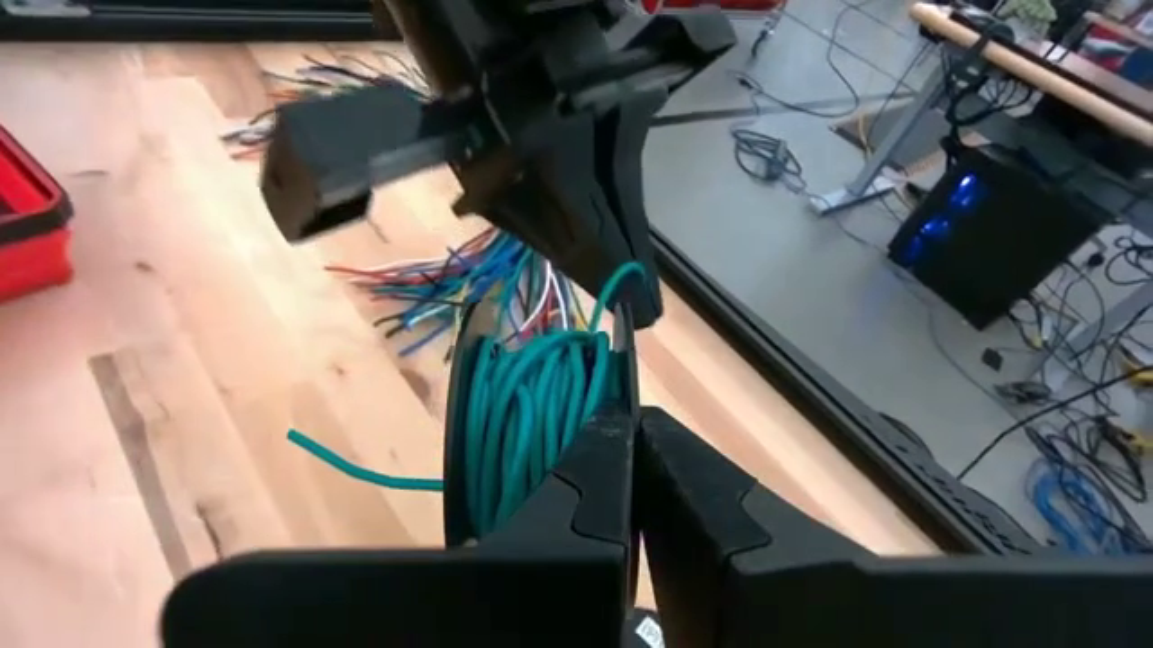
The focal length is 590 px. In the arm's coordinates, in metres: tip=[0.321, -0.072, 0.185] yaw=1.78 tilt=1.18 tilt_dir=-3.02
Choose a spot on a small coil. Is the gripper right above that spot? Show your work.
Small coil: at (532, 423)
Where the gripper would land: below the picture
Gap right in the picture ≈ -0.019 m
Gap up in the picture ≈ -0.002 m
Picture right, in the arm's axes = (cos(yaw), sin(yaw)) = (cos(1.78), sin(1.78)) = (-0.208, 0.978)
Picture up, in the arm's axes = (-sin(yaw), cos(yaw)) = (-0.978, -0.208)
Move = gap right * picture right + gap up * picture up = -0.019 * (-0.208, 0.978) + (-0.002) * (-0.978, -0.208) = (0.006, -0.018) m
Target = tip + move = (0.321, -0.072) + (0.006, -0.018) = (0.327, -0.090) m
Distance to move = sqrt(0.006^2 + (-0.018)^2) = 0.019 m
Lined up (within 0.02 m)? 0.019 < 0.02, so yes
